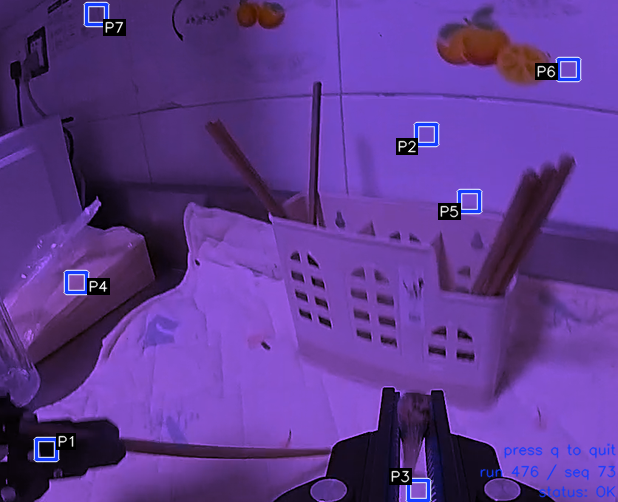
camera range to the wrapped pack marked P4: 54 centimeters.
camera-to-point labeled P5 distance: 41 centimeters.
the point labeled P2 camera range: 41 centimeters.
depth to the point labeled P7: 58 centimeters.
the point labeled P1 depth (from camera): 17 centimeters.
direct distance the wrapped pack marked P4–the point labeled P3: 48 centimeters.
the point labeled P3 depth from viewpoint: 26 centimeters.
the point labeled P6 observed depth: 31 centimeters.
